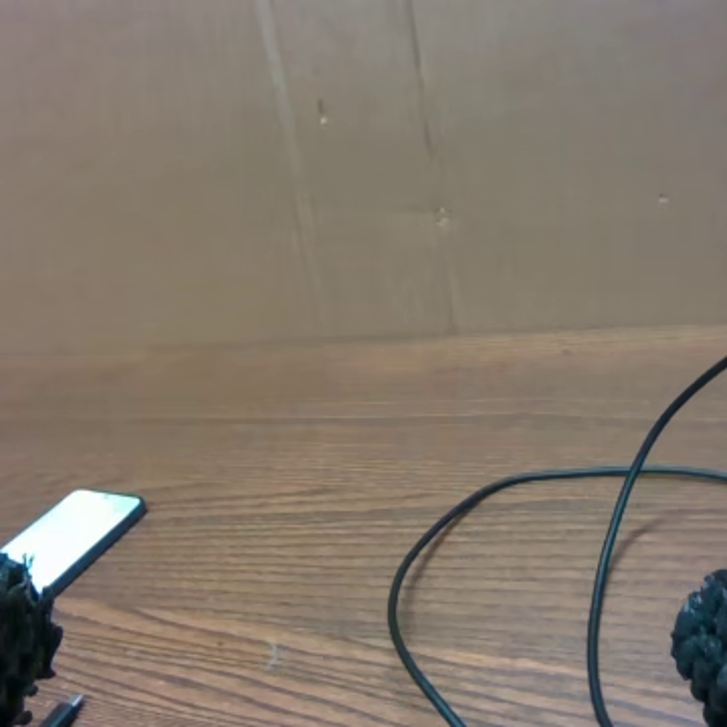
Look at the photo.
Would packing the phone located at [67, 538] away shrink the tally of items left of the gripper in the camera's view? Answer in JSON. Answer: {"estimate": "yes"}
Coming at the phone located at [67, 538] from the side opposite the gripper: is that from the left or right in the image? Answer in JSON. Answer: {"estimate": "left"}
